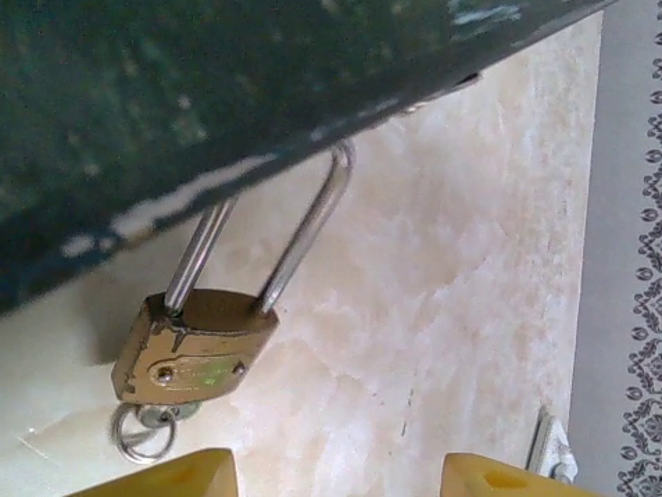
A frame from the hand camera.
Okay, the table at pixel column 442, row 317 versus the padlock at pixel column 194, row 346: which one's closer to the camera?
The padlock
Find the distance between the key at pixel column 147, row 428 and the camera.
5.2 inches
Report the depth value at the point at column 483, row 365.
12.3 inches
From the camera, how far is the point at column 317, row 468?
7.5 inches
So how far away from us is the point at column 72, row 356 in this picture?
4.6 inches
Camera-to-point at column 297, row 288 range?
7.0 inches
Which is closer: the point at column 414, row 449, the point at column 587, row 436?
The point at column 414, row 449
